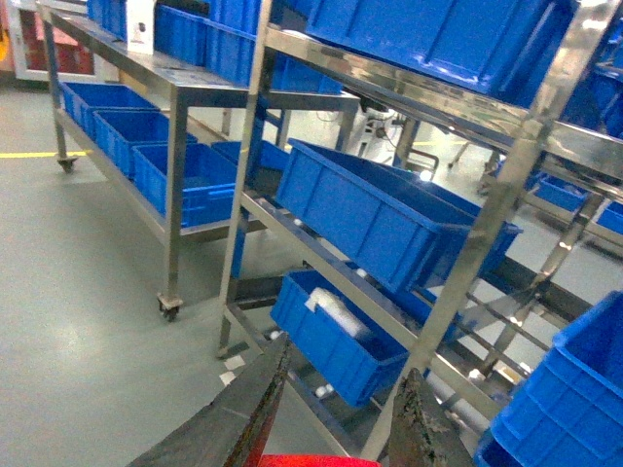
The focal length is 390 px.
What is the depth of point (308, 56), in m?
0.78
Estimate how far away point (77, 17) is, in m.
1.90
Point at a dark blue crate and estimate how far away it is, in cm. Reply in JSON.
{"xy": [364, 367], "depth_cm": 100.8}
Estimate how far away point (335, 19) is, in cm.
76.9
